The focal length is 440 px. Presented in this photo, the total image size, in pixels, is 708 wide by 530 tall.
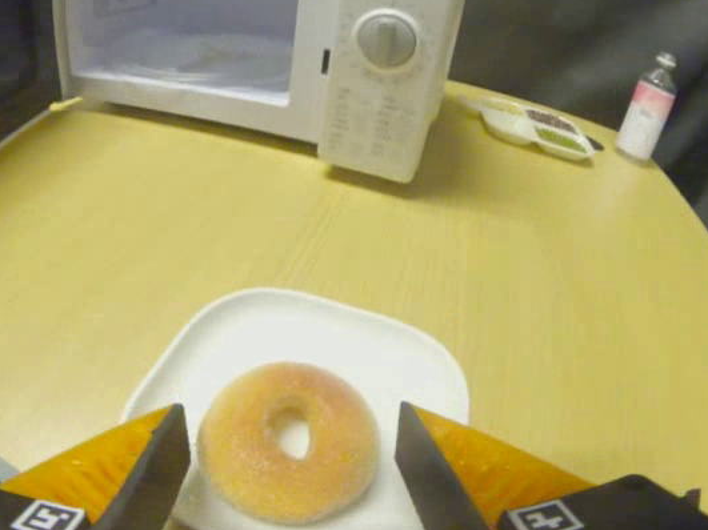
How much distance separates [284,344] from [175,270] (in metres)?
0.083

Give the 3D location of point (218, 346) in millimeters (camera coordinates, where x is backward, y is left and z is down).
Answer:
(-195, 65, 46)

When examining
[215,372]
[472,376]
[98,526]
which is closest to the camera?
[98,526]

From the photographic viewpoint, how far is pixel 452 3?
21.4 cm

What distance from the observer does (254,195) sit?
298 millimetres

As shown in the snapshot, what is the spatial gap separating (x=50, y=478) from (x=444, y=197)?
329 millimetres

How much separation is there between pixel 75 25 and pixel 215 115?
0.197m

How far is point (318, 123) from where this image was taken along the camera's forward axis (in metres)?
0.322

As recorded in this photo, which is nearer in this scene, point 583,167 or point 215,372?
point 215,372

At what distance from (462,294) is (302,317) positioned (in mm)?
101

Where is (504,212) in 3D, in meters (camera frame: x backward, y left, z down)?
(-0.339, -0.127, -0.048)

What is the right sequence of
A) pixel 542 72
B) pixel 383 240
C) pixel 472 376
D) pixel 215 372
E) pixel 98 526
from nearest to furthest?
pixel 98 526
pixel 215 372
pixel 472 376
pixel 383 240
pixel 542 72

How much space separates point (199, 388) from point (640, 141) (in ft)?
2.083

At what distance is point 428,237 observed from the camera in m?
0.294

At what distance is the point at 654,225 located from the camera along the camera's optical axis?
15.04 inches

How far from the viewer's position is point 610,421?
196 millimetres

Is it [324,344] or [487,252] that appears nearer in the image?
[324,344]

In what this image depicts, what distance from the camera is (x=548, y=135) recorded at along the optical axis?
491 mm

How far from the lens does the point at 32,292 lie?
7.62 inches

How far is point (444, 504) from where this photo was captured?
9.8cm

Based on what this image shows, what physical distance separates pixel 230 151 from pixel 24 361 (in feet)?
0.831

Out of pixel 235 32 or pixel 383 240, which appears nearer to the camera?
pixel 383 240

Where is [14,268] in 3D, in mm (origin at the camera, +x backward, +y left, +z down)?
(-202, 208, 6)
